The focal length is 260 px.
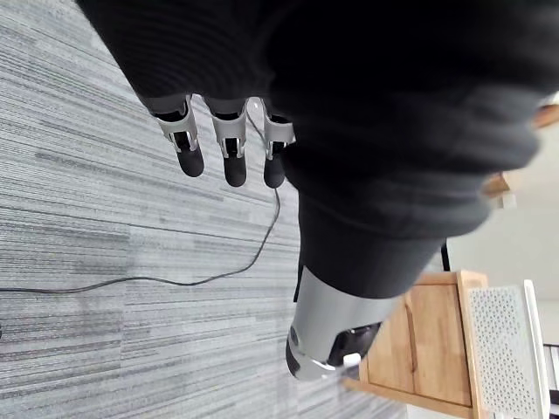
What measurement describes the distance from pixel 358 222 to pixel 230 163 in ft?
0.430

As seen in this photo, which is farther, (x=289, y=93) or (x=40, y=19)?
(x=40, y=19)

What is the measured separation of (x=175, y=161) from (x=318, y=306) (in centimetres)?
68.0

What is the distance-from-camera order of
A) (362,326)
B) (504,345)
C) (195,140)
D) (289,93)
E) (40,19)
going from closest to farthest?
(289,93)
(362,326)
(195,140)
(40,19)
(504,345)

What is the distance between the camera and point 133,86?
8.6 cm

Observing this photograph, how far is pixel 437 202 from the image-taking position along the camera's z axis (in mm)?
63

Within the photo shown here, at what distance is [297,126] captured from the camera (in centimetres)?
6.9

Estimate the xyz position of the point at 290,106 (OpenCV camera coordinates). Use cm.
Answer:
(0.1, -2.7, 6.4)

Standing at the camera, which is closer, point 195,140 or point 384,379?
point 195,140

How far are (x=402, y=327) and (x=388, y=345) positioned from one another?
3.33 inches

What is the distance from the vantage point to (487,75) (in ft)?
0.161

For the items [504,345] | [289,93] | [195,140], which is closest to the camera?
[289,93]

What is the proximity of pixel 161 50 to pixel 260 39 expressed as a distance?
29mm

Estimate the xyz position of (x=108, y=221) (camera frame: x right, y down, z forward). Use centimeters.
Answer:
(-36.7, 0.8, 54.7)

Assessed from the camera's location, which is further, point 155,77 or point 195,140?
point 195,140

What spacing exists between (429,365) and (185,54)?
1.025 m

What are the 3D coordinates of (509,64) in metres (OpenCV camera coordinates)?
(0.041, -0.028, 0.047)

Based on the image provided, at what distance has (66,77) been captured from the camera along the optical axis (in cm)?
53.6

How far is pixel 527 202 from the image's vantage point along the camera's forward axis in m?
1.761

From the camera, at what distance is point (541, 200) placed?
5.561 ft

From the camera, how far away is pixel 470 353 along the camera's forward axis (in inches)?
29.55

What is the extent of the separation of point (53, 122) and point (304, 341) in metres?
0.651

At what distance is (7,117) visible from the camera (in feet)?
1.517
